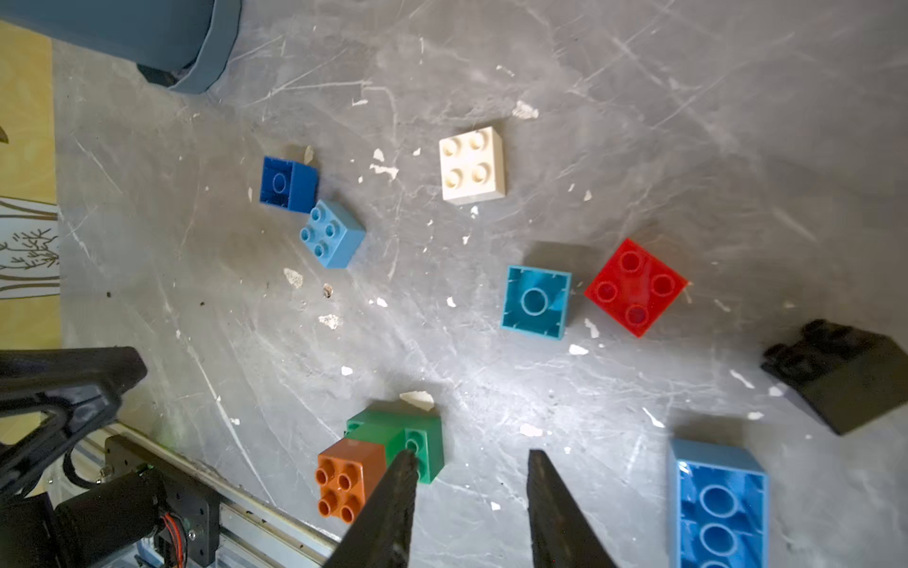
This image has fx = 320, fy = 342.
- Robot, how far up or down in your own frame do you need to shift to line up with the light blue brick located at (332,235)?
(A) 0.8 in down (B) 0.8 in up
- (B) 0.8 in up
- Within 1.9 in, is the end effector aimed at the orange brick located at (351,462)?
(A) Yes (B) No
- (B) No
- In gripper-forward terms, how far away is the orange brick located at (351,462) from the tips?
(A) 1.9 in (B) 1.1 in
- (A) 1.9 in
